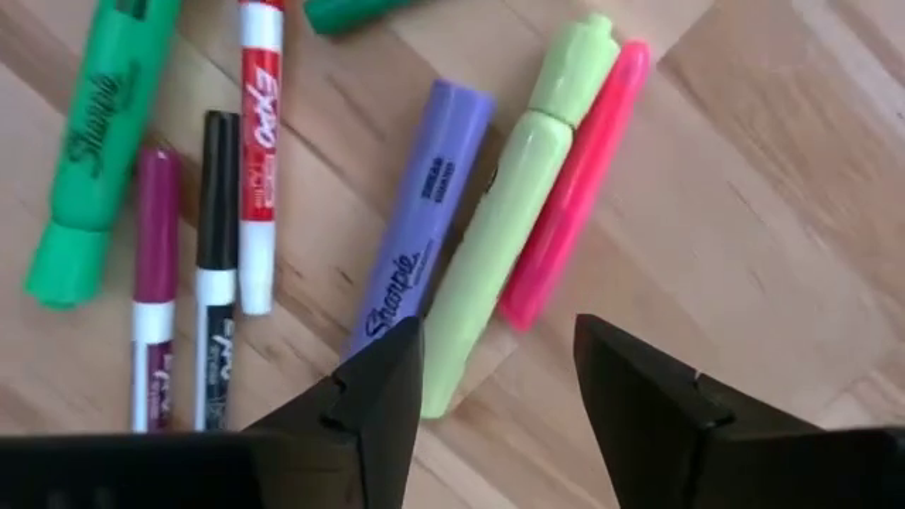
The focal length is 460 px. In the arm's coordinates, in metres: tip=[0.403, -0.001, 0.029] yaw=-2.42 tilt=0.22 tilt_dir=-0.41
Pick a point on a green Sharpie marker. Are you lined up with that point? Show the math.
Green Sharpie marker: at (96, 149)
Spot straight below the gripper: (505, 303)
Gap right in the image ≈ -0.115 m
Gap up in the image ≈ 0.044 m
Image right, in the arm's axes = (cos(yaw), sin(yaw)) = (cos(-2.42), sin(-2.42)) = (-0.751, -0.661)
Image up, in the arm's axes = (-sin(yaw), cos(yaw)) = (0.661, -0.751)
Move = gap right · image right + gap up · image up = -0.115 · (-0.751, -0.661) + 0.044 · (0.661, -0.751) = (0.115, 0.043) m
Target = tip + move = (0.403, -0.001) + (0.115, 0.043) = (0.518, 0.042) m
Length of the move = √(0.115² + 0.043²) = 0.123 m
Lined up (within 0.02 m)? 0.123 ≥ 0.02, so no
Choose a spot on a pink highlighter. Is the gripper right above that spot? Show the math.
Pink highlighter: at (574, 184)
Spot straight below the gripper: (505, 303)
Gap right in the image ≈ 0.018 m
Gap up in the image ≈ 0.035 m
Image right, in the arm's axes = (cos(yaw), sin(yaw)) = (cos(-2.42), sin(-2.42)) = (-0.751, -0.661)
Image up, in the arm's axes = (-sin(yaw), cos(yaw)) = (0.661, -0.751)
Move = gap right · image right + gap up · image up = 0.018 · (-0.751, -0.661) + 0.035 · (0.661, -0.751) = (0.010, -0.038) m
Target = tip + move = (0.403, -0.001) + (0.010, -0.038) = (0.413, -0.039) m
Length of the move = √(0.010² + (-0.038)²) = 0.039 m
Lined up (within 0.02 m)? 0.039 ≥ 0.02, so no
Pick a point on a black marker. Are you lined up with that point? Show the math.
Black marker: at (214, 262)
Spot straight below the gripper: (505, 303)
Gap right in the image ≈ -0.087 m
Gap up in the image ≈ 0.011 m
Image right, in the arm's axes = (cos(yaw), sin(yaw)) = (cos(-2.42), sin(-2.42)) = (-0.751, -0.661)
Image up, in the arm's axes = (-sin(yaw), cos(yaw)) = (0.661, -0.751)
Move = gap right · image right + gap up · image up = -0.087 · (-0.751, -0.661) + 0.011 · (0.661, -0.751) = (0.073, 0.049) m
Target = tip + move = (0.403, -0.001) + (0.073, 0.049) = (0.476, 0.048) m
Length of the move = √(0.073² + 0.049²) = 0.088 m
Lined up (within 0.02 m)? 0.088 ≥ 0.02, so no
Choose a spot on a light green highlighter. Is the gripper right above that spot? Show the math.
Light green highlighter: at (512, 212)
Spot straight below the gripper: (505, 303)
Gap right in the image ≈ 0.001 m
Gap up in the image ≈ 0.027 m
Image right, in the arm's axes = (cos(yaw), sin(yaw)) = (cos(-2.42), sin(-2.42)) = (-0.751, -0.661)
Image up, in the arm's axes = (-sin(yaw), cos(yaw)) = (0.661, -0.751)
Move = gap right · image right + gap up · image up = 0.001 · (-0.751, -0.661) + 0.027 · (0.661, -0.751) = (0.017, -0.021) m
Target = tip + move = (0.403, -0.001) + (0.017, -0.021) = (0.420, -0.022) m
Length of the move = √(0.017² + (-0.021)²) = 0.027 m
Lined up (within 0.02 m)? 0.027 ≥ 0.02, so no
